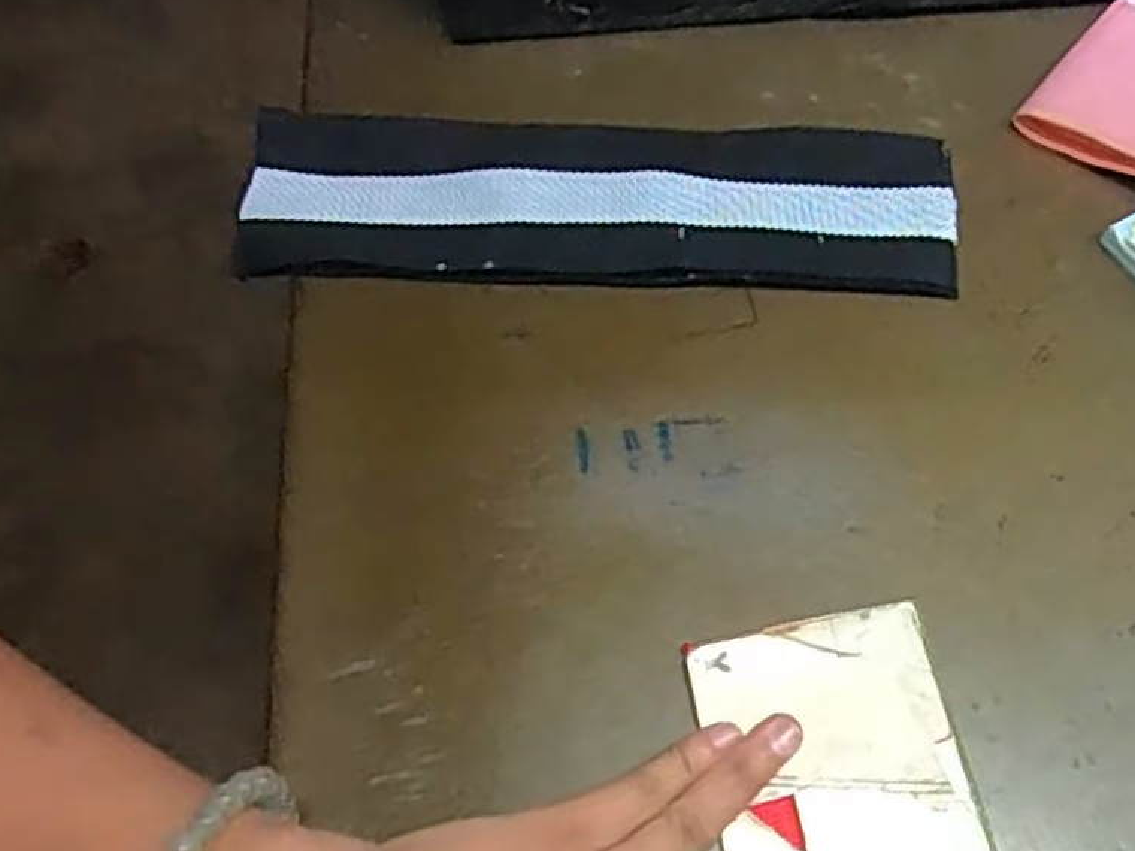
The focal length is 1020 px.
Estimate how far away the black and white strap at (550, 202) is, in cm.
41.6
